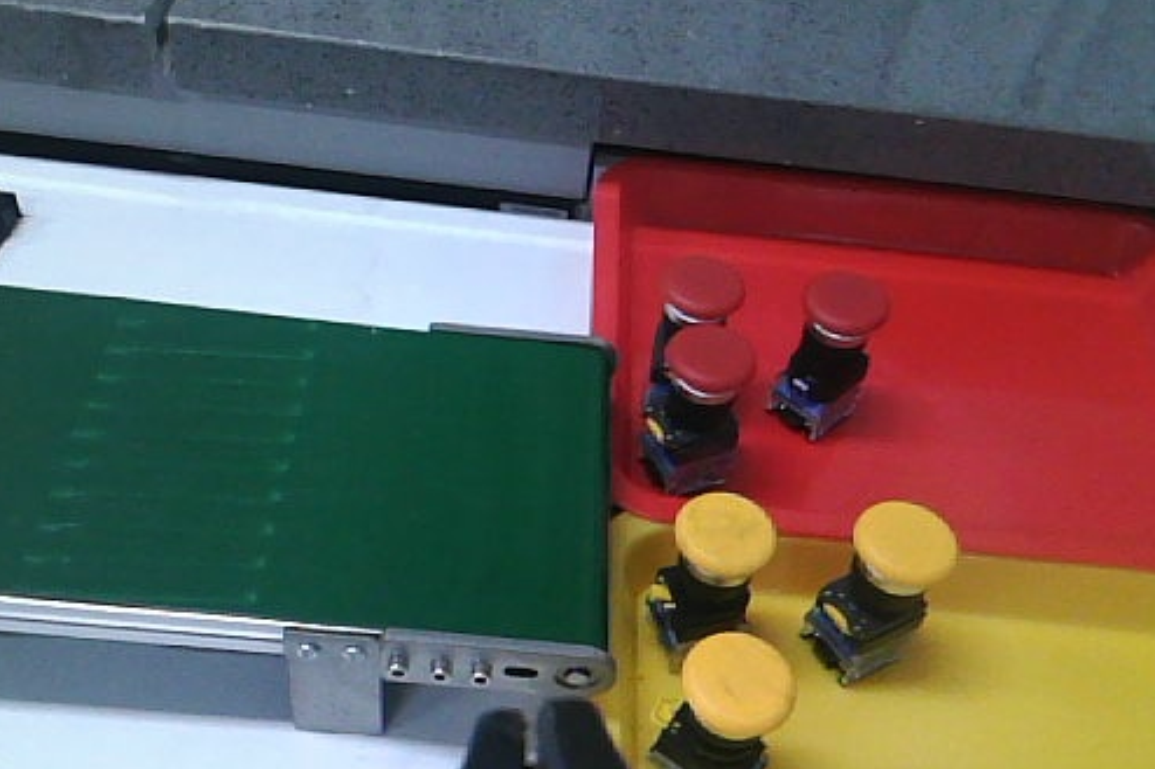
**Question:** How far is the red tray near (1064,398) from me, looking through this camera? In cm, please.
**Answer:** 59.0 cm

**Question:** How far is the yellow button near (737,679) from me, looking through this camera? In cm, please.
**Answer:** 38.2 cm

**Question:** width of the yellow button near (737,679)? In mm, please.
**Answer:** 35 mm

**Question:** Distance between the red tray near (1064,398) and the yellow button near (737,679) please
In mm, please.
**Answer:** 310 mm

